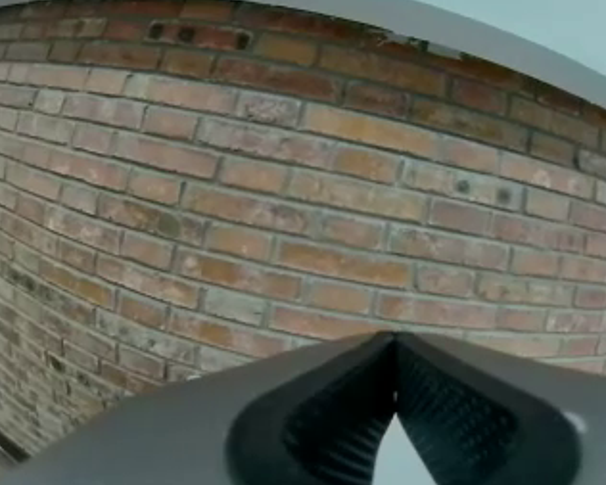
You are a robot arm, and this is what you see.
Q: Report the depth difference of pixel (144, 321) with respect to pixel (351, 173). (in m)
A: ~0.106m
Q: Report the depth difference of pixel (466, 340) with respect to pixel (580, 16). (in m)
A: ~0.254m
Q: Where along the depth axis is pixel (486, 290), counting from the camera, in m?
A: ~0.459m
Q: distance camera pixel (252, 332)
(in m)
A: ~0.537m
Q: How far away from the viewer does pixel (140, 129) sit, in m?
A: ~0.517m
